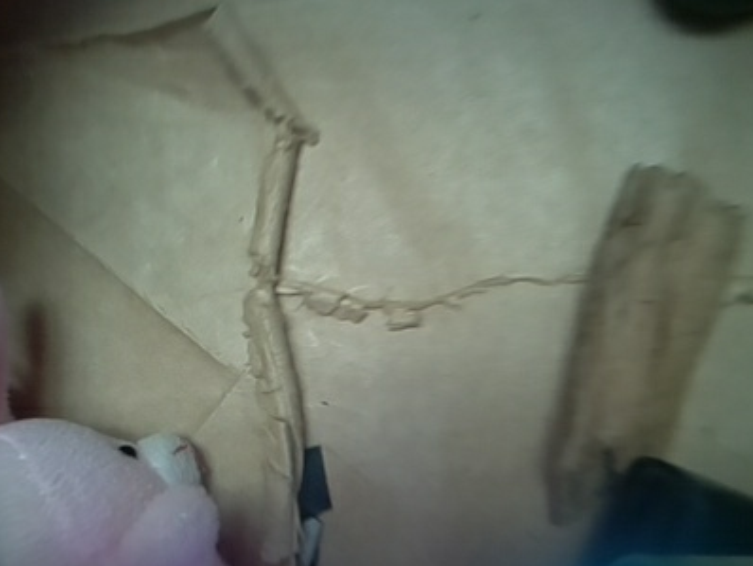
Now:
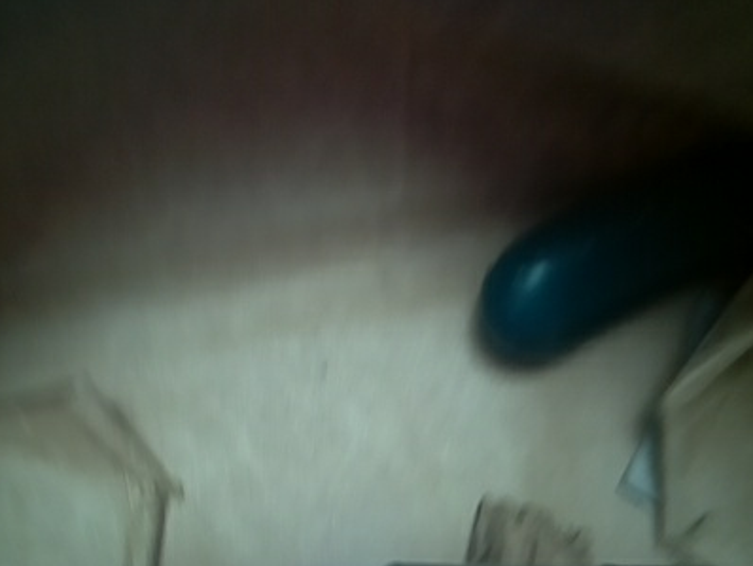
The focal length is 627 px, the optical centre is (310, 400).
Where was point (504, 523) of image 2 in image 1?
[655, 185]
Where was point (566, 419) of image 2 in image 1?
[740, 90]
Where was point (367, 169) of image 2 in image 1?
out of view
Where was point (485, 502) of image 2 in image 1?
[636, 168]
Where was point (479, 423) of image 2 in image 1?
[642, 84]
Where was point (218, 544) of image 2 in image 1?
[348, 191]
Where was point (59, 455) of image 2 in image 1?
[196, 93]
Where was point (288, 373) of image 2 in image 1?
[438, 16]
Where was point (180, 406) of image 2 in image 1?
[320, 46]
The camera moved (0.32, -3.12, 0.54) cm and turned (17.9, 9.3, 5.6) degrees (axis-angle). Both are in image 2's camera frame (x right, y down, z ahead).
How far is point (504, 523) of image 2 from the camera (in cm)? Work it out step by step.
Match in image 1: (655, 185)
Lens distortion: too large to triangulate
Depth by eye ≈ 12.5 cm
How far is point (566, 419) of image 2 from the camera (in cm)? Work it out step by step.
Match in image 1: (740, 90)
Lens distortion: too large to triangulate
Depth by eye ≈ 13.2 cm
